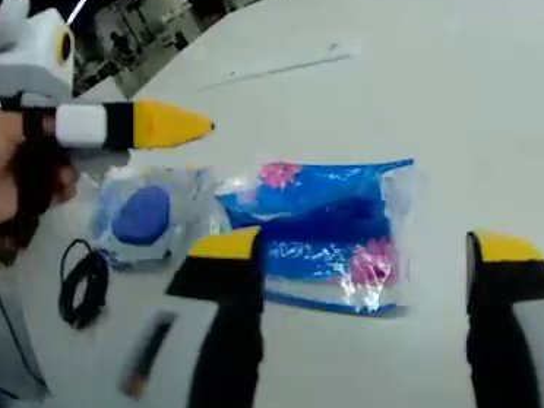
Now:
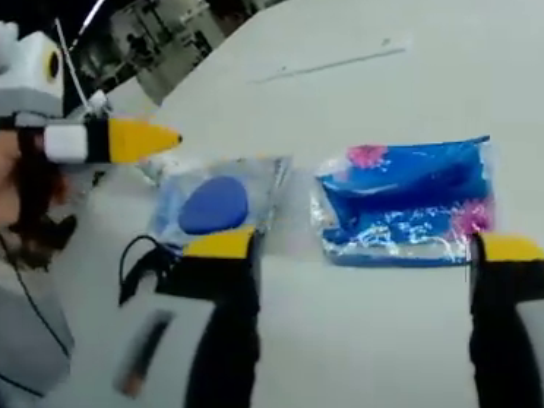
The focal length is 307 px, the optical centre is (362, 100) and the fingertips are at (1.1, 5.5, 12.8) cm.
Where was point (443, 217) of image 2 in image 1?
[344, 255]
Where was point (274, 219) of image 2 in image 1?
[184, 235]
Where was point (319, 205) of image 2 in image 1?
[219, 226]
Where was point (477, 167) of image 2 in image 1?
[378, 203]
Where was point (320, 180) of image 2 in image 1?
[221, 199]
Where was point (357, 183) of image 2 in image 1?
[260, 206]
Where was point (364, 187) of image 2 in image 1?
[263, 212]
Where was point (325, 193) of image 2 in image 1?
[226, 214]
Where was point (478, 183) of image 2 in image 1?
[382, 220]
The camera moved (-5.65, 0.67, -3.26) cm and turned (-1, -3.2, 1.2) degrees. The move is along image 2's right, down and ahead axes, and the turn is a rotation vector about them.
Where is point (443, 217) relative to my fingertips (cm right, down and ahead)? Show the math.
Match in image 1: (344, 255)
Lens distortion: too large to triangulate
Depth: about 20.0 cm
Right of the camera: about 5.7 cm
Down from the camera: about 8.2 cm
Offset = (right, down, depth) - fingertips = (5.7, 8.2, 20.0) - (1.1, 5.5, 12.8) = (4.6, 2.7, 7.2) cm
Between the fingers? no
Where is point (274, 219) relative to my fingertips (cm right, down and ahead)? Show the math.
Match in image 1: (184, 235)
Lens distortion: too large to triangulate
Depth: about 26.8 cm
Right of the camera: about -8.4 cm
Down from the camera: about 11.3 cm
Offset = (right, down, depth) - fingertips = (-8.4, 11.3, 26.8) - (1.1, 5.5, 12.8) = (-9.5, 5.8, 14.0) cm
Between the fingers? no
